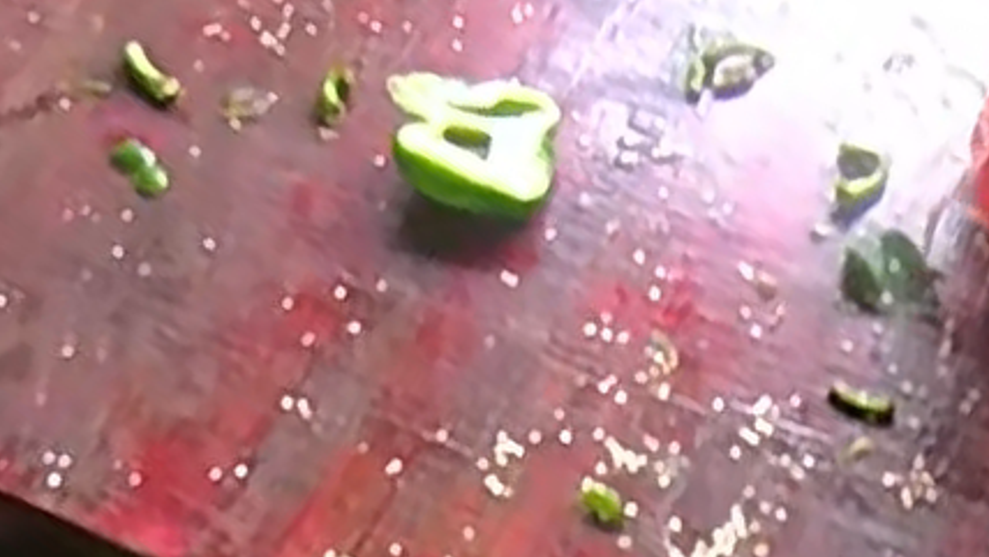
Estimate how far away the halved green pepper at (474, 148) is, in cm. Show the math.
Edges: (391, 146), (554, 146)
Physical size ≈ 7.6 cm
Size in the image = 554 − 391 = 163 px
Focal length ≈ 1460 px
Depth = focal length × physical size ÷ size in the image = 1460 × 7.6 ÷ 163 = 68.1 cm
